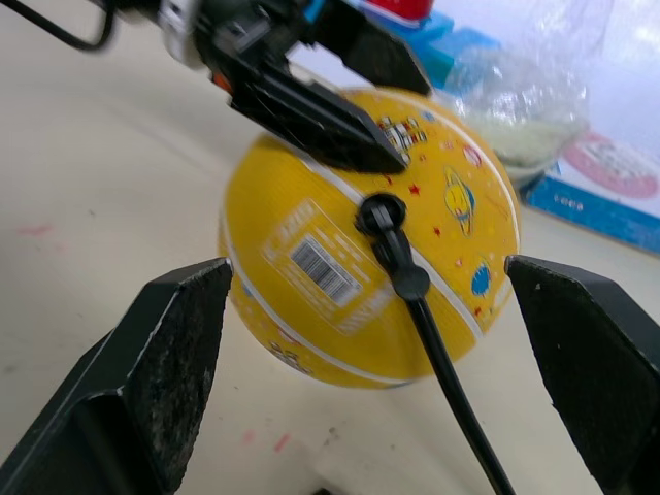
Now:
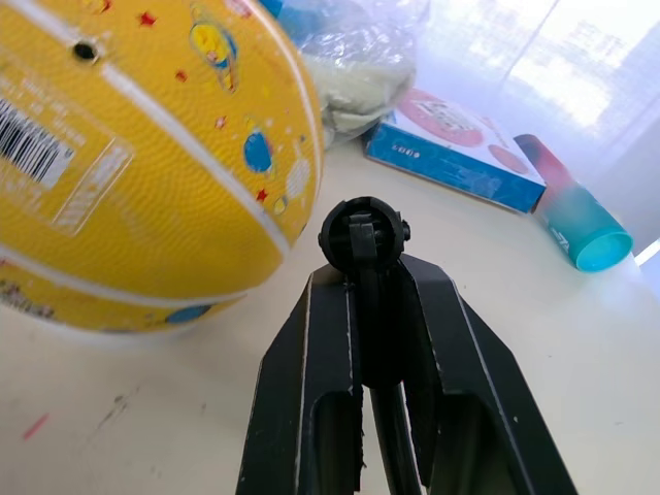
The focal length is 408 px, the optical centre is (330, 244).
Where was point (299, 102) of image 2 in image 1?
[511, 229]
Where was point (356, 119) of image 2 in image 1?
[519, 172]
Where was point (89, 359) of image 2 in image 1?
[306, 393]
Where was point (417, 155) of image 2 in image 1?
[580, 206]
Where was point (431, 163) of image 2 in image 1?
[595, 215]
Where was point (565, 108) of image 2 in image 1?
out of view
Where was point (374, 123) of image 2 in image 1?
[538, 174]
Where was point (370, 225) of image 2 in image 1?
moved
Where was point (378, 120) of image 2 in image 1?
[542, 171]
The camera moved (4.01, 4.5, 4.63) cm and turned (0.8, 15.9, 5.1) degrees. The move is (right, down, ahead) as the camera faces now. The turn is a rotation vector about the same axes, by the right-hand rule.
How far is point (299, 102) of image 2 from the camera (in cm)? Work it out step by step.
In image 1: (511, 229)
Lens distortion: small
With the camera's turn undone = (511, 229) rotated by (-0.8, -15.9, -5.1) degrees = (386, 226)
Disparity in y = 226 − 102 = 124 px
Pixels from centre = 226 − 244 = -18 px
Depth = (focal length × move down − pixels from centre × move ahead) / disparity = (408 × 4.5 − (-18) × 4.63) / 124 = (1836 − (-83.34)) / 124 = 1919.34 / 124 = 15.5 cm
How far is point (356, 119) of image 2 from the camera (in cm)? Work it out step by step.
In image 1: (519, 172)
Lens distortion: small
With the camera's turn undone = (519, 172) rotated by (-0.8, -15.9, -5.1) degrees = (388, 173)
Disparity in y = 173 − 119 = 54 px
Pixels from centre = 173 − 244 = -71 px
Depth = (focal length × move down − pixels from centre × move ahead) / disparity = (408 × 4.5 − (-71) × 4.63) / 54 = (1836 − (-328.73)) / 54 = 2164.73 / 54 = 40.1 cm
